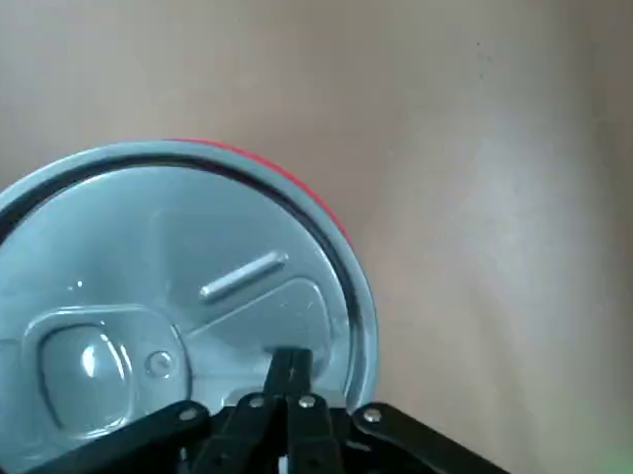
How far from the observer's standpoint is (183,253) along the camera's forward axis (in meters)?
0.16

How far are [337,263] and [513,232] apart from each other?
29.8cm

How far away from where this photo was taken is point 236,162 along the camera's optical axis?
152 mm

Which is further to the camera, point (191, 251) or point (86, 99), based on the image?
point (86, 99)

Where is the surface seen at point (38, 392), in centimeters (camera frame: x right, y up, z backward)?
(-10.8, -6.1, -15.2)

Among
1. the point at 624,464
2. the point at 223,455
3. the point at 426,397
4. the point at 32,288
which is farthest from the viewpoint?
the point at 624,464

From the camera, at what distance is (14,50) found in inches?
12.55

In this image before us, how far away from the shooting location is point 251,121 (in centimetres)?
34.9

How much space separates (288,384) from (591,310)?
1.354 feet

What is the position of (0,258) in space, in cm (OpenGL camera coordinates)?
(-11.9, -0.8, -14.8)

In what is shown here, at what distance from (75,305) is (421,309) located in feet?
0.99

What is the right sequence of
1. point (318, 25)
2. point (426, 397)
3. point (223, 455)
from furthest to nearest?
1. point (426, 397)
2. point (318, 25)
3. point (223, 455)

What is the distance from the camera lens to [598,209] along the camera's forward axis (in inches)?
15.88

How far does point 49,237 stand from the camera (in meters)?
0.15

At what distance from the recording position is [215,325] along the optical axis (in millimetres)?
159

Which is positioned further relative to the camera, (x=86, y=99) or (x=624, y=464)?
(x=624, y=464)

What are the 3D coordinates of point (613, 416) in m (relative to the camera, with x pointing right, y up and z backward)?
(0.318, -0.192, -0.421)

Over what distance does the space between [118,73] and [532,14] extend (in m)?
0.38

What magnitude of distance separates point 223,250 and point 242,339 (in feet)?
0.12

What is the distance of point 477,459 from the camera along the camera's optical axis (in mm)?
86

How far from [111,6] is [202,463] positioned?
37.3cm

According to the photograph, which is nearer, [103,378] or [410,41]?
[103,378]

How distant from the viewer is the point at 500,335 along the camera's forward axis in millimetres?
396
